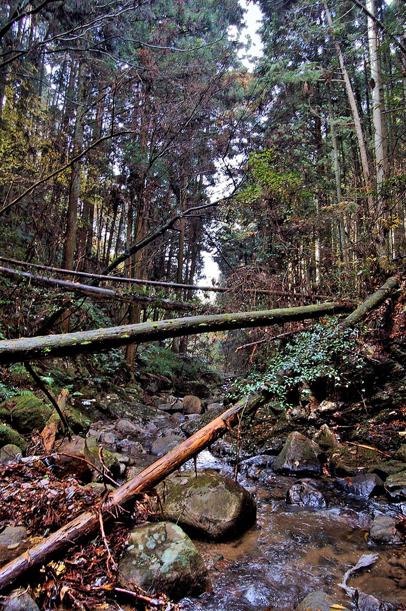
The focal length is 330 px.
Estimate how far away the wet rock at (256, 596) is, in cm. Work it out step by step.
Opposite edges: (242, 596), (270, 596)
Real span ≈ 26.0 cm
Span in pixels = 270 - 242 = 28 px
Depth = focal length × real span / span in pixels = 330 × 26.0 / 28 = 306.4 cm
